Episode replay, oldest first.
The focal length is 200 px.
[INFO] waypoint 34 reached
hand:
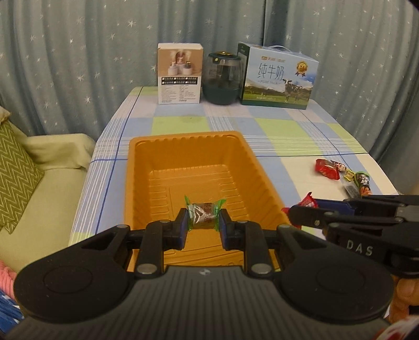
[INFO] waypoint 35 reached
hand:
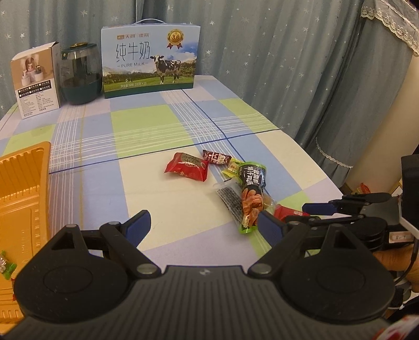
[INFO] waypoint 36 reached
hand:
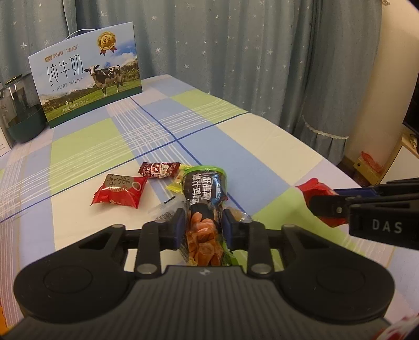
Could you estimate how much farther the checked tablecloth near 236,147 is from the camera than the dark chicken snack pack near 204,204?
about 13.9 cm
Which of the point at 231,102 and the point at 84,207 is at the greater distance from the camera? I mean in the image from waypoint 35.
the point at 231,102
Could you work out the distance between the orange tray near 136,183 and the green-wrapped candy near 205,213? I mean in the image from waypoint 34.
about 16.8 cm
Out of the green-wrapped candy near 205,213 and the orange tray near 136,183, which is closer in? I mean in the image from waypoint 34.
the green-wrapped candy
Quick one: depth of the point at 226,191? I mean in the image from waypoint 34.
about 35.5 cm
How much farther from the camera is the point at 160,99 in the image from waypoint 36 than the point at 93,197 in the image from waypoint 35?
18.4 cm
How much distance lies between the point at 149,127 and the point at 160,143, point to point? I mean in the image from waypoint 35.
about 6.0 cm
